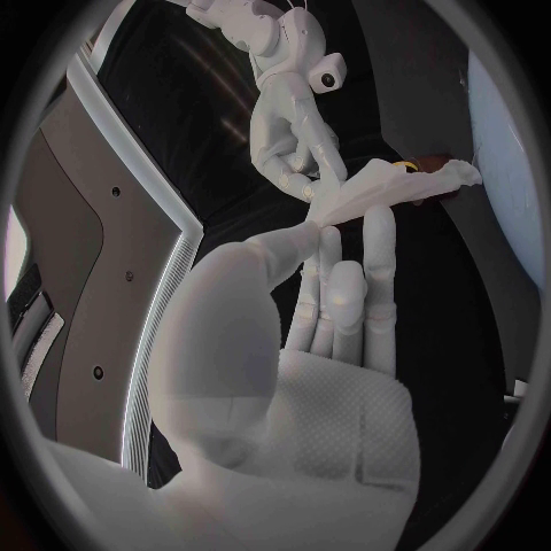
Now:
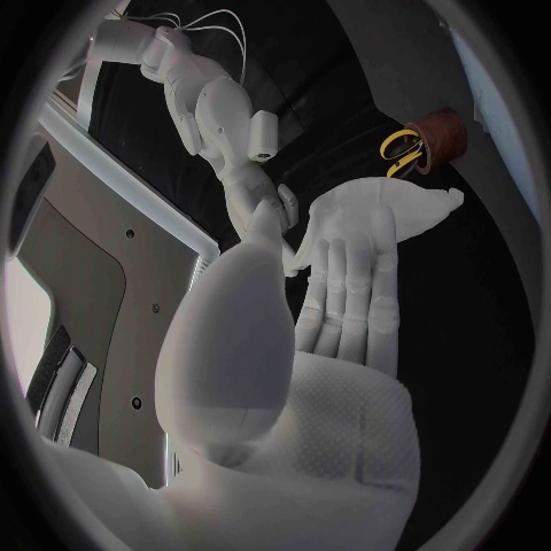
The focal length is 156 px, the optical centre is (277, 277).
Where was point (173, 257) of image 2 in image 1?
[156, 228]
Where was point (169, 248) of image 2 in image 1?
[153, 218]
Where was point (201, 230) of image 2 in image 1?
[188, 207]
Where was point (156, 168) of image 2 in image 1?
[155, 132]
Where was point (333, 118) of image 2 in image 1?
[338, 135]
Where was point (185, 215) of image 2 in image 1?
[174, 188]
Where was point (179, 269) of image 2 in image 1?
[160, 241]
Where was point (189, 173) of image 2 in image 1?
[188, 147]
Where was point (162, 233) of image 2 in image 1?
[148, 200]
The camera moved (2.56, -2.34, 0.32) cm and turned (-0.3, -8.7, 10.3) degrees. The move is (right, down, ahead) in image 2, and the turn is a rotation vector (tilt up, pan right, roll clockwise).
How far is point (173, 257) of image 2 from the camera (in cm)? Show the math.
Same point in image 1: (156, 228)
Lens distortion: too large to triangulate
Estimated depth ~ 125.9 cm
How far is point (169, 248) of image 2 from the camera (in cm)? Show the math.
Same point in image 1: (153, 218)
Lens distortion: too large to triangulate
Estimated depth ~ 123.2 cm
